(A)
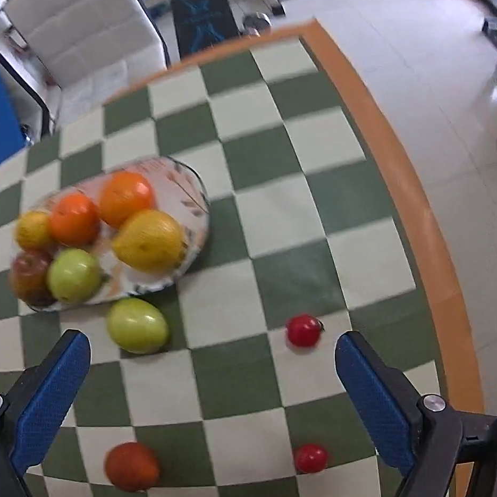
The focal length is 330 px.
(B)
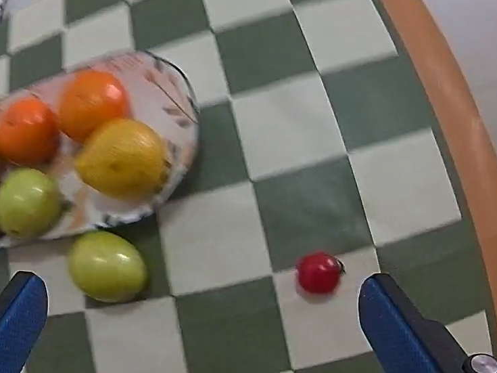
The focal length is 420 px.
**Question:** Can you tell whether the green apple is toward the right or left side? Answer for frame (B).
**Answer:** left

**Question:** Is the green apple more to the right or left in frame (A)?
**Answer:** left

